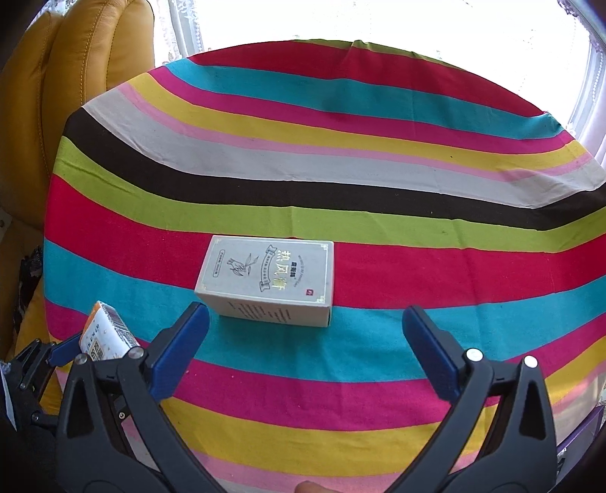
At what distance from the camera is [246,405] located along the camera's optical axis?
0.468 ft

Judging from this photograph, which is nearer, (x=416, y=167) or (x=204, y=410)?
(x=204, y=410)

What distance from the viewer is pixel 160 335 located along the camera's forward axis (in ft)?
0.245

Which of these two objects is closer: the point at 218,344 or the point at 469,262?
the point at 218,344

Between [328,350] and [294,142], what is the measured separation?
28.2 centimetres

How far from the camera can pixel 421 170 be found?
0.297 metres

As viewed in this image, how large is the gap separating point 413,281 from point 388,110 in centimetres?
30.3

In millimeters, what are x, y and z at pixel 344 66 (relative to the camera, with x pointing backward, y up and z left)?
(-320, 292, -65)

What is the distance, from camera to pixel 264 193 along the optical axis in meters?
0.273

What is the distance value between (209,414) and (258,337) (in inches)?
3.28

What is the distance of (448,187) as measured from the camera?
27.8 centimetres

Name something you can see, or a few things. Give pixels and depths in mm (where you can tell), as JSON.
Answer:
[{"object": "yellow leather chair", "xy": [57, 94]}, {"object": "striped cloth", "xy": [341, 182], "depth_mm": 281}, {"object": "bright window", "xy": [378, 22]}, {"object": "grey-white carton box", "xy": [267, 280], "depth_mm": 151}]

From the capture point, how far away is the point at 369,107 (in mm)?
350

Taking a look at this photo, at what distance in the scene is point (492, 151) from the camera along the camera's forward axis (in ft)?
1.041

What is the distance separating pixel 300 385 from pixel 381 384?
64 millimetres

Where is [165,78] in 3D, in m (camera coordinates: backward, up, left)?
(-0.268, 0.261, 0.234)

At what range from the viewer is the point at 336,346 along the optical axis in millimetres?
171

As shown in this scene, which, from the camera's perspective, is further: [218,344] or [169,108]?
[169,108]
